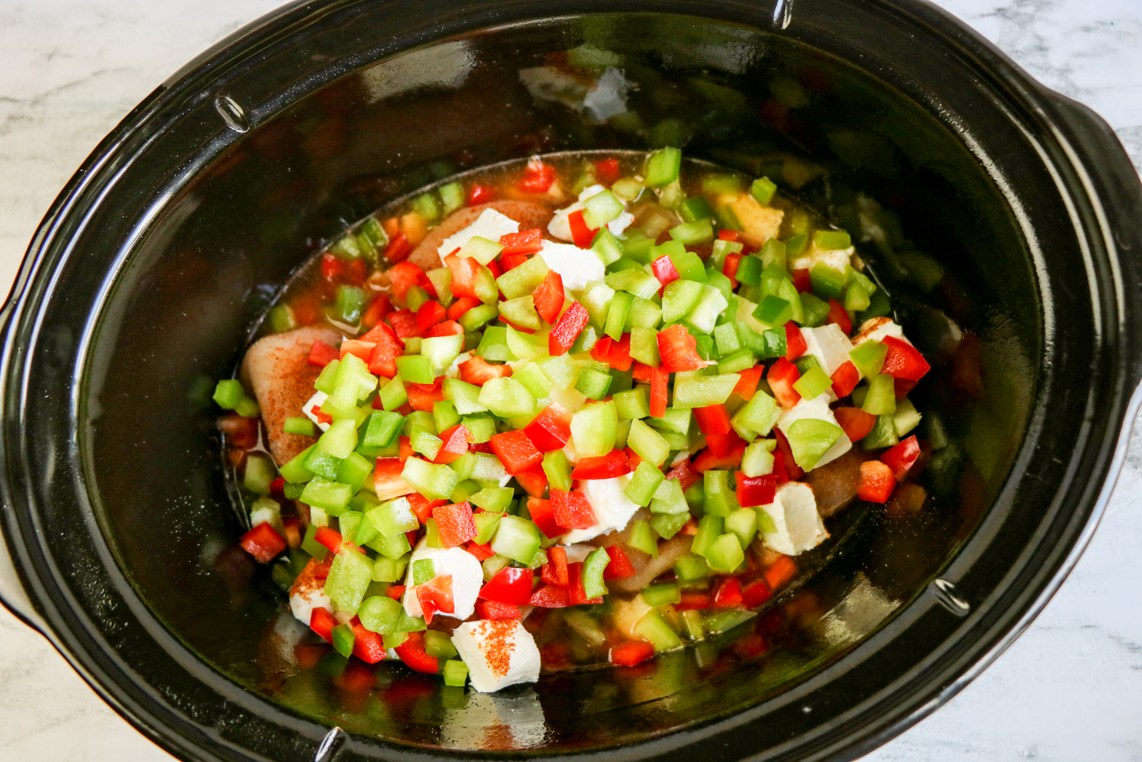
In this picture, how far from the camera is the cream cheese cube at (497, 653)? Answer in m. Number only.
0.336

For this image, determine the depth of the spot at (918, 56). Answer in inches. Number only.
12.4

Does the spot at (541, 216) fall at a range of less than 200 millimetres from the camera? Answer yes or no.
no

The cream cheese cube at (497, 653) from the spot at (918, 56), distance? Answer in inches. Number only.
9.1

